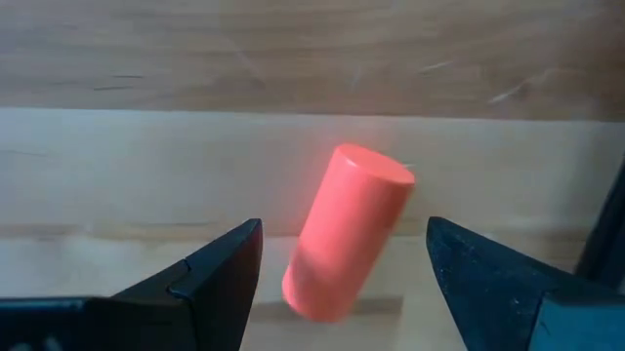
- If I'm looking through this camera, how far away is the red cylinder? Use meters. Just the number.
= 0.101
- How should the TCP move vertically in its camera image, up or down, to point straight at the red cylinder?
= up
